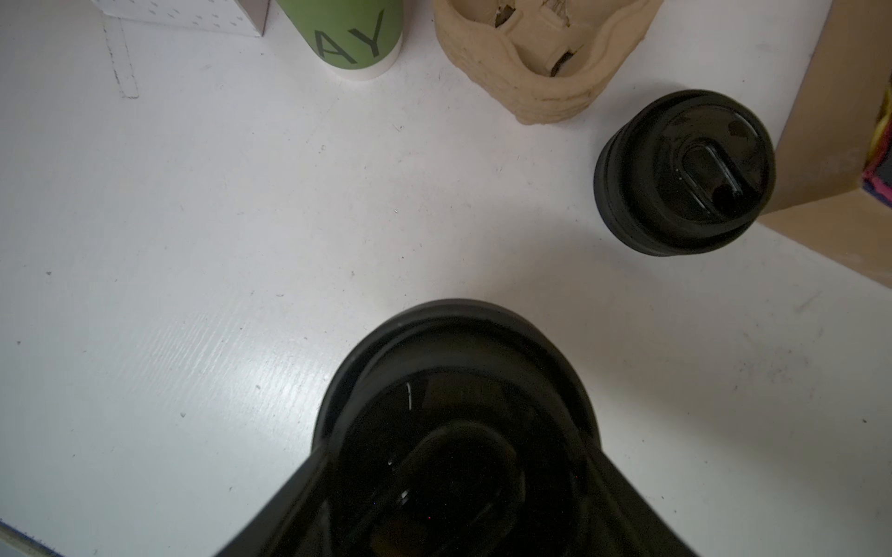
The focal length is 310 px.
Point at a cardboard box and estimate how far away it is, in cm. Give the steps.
Pixel: (249, 18)
Endpoints: (120, 18), (265, 18)
Apparent size = 265 - 120 = 145 px
Physical size ≈ 10.3 cm
Depth = focal length · physical size / apparent size = 310 · 10.3 / 145 = 22.0 cm
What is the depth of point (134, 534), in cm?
19.1
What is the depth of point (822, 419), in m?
0.203
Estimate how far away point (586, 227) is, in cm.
21.0
